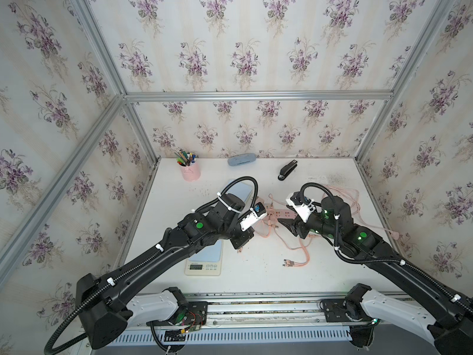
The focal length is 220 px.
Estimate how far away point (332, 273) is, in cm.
83.1
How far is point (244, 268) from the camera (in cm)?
84.4
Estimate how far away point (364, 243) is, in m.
0.526
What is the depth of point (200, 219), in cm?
51.5
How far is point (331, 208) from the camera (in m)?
0.547
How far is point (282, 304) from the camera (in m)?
0.766
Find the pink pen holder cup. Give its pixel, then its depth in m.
(192, 173), 1.055 m
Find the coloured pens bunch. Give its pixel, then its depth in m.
(185, 159), 1.075 m
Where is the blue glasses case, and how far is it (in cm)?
(241, 159), 118.1 cm
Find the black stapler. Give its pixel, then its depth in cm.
(285, 171), 110.4 cm
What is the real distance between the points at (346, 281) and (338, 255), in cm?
36.6
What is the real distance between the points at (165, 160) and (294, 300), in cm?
94.7
